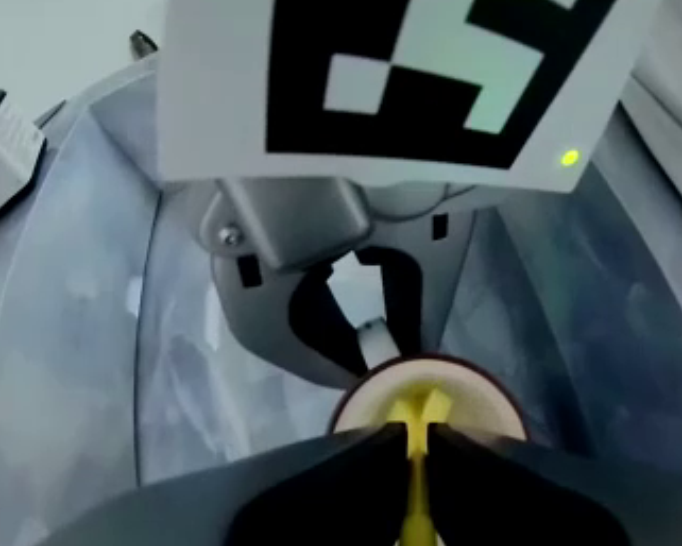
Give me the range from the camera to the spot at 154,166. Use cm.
33.1 cm
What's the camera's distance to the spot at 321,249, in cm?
8.1 cm
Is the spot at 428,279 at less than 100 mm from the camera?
no
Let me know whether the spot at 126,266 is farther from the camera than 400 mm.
no
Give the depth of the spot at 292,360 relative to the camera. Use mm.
140 mm
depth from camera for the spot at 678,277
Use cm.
7.8 cm
